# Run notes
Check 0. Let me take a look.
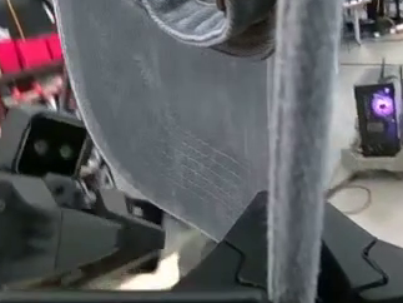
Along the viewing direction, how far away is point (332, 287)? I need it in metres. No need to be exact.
0.07
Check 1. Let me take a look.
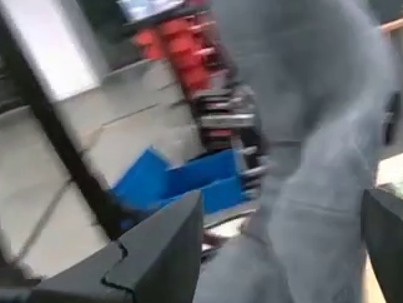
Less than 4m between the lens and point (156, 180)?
Yes
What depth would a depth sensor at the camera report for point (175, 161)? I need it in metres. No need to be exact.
3.23
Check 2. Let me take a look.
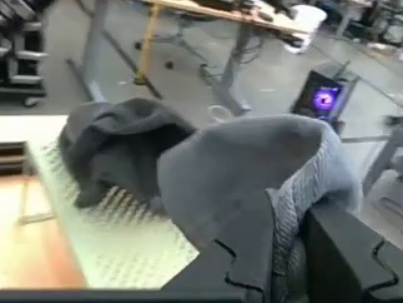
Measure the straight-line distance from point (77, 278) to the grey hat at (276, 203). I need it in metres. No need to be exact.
0.58
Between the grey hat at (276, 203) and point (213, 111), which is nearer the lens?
grey hat at (276, 203)
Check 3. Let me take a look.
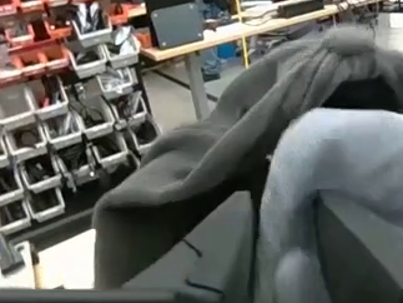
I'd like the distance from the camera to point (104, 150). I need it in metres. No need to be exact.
2.09
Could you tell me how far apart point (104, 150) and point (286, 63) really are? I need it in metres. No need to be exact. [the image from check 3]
2.01
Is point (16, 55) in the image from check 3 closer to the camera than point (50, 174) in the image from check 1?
Yes
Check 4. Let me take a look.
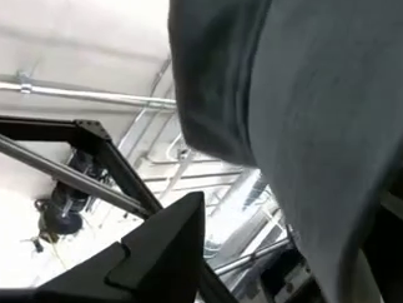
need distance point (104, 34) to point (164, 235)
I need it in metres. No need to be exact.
2.61
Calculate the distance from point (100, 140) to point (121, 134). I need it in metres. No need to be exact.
2.33
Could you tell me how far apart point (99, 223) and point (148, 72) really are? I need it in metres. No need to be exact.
1.36
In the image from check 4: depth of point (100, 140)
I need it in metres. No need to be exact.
0.86
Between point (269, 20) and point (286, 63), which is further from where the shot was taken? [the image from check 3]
point (269, 20)
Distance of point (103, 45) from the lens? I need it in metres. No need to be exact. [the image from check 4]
2.56
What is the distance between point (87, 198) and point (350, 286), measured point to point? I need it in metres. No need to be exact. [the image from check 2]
0.48
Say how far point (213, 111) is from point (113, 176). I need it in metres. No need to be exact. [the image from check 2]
2.60
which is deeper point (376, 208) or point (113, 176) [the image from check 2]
point (376, 208)
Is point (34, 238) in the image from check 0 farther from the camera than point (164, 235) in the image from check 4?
Yes
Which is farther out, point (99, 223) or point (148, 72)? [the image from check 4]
point (99, 223)
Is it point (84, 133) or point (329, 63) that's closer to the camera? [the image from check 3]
point (329, 63)
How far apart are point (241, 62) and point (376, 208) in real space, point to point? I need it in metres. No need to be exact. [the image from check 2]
1.50
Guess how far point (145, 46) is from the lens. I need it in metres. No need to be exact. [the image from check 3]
2.05
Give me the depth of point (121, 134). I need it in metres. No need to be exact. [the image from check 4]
3.16
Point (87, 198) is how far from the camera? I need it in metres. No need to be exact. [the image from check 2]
0.51
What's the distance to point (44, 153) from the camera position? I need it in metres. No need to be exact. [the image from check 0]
0.28
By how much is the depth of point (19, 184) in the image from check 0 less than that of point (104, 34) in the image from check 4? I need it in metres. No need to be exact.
2.28
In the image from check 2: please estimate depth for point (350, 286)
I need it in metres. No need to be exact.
0.06
